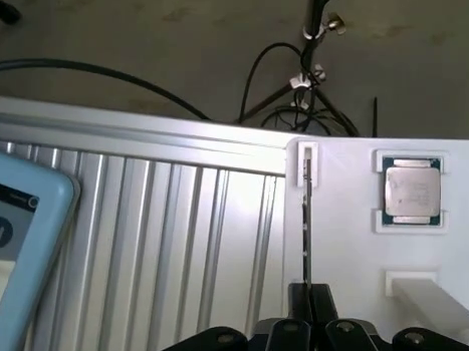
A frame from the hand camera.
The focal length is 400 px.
- Estimate depth: the processor chip. (in mm) Digits only.
= 306
- To grasp the processor chip, what opening width is needed? (in mm) Digits only.
= 42
